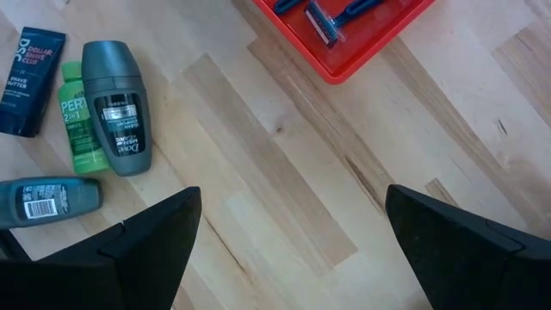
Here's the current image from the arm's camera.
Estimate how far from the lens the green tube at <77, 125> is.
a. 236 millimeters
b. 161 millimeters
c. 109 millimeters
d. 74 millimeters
a

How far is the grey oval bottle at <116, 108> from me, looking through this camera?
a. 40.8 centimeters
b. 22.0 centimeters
b

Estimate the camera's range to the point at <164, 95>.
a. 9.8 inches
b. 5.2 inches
a

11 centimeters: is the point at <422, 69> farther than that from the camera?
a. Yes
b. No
a

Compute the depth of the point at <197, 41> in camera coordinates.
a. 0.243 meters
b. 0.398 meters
a

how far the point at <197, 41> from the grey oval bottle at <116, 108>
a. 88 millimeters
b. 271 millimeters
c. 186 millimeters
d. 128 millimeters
a

